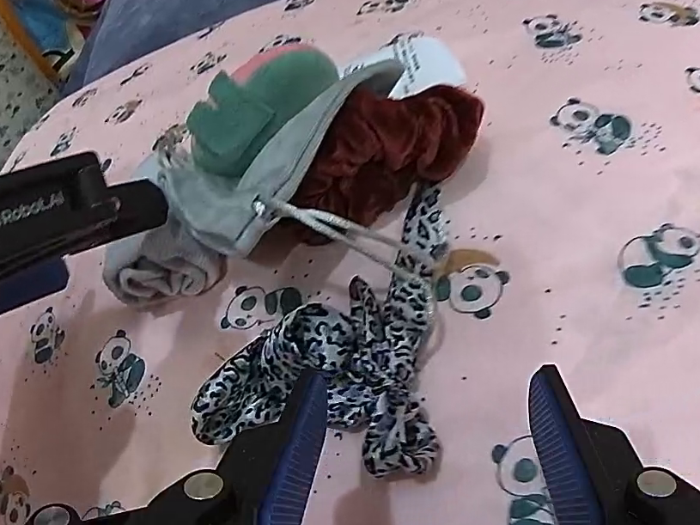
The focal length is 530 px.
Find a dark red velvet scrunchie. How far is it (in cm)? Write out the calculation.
Location: (398, 164)
Edge pixels: (356, 222), (425, 91)
Size in the image = sqrt((425 - 356)**2 + (222 - 91)**2) = 148 px
Physical size ~ 5.6 cm
Depth = focal length * physical size / size in the image = 530 * 5.6 / 148 = 20.1 cm
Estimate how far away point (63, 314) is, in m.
0.229
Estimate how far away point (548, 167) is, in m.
0.207
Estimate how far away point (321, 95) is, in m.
0.186
